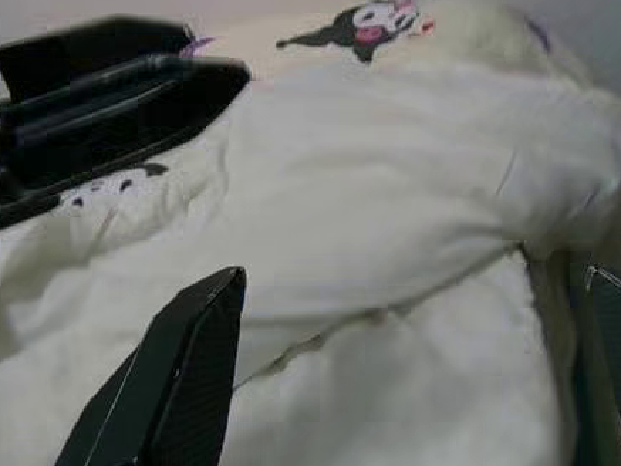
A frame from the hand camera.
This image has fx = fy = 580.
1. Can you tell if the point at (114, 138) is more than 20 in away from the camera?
no
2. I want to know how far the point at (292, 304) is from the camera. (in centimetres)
Approximately 40.2 cm.
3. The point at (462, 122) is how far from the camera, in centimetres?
The camera is 48.4 cm from the point at (462, 122).
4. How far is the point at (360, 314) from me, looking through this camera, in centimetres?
That's 41.1 cm.
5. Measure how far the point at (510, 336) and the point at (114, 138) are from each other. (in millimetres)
Close to 310 mm.
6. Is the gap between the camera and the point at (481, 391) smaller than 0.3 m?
no
